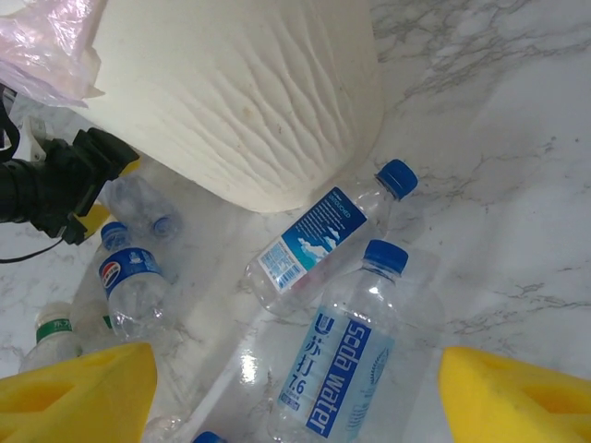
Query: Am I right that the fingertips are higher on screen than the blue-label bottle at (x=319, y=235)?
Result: No
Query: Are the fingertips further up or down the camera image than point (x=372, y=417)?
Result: Up
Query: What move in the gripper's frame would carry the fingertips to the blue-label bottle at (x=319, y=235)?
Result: Right: 0.6 in, down: 2.2 in, forward: 7.3 in
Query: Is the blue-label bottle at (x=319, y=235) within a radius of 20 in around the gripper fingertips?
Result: Yes
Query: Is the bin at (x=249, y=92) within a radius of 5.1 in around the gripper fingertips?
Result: No
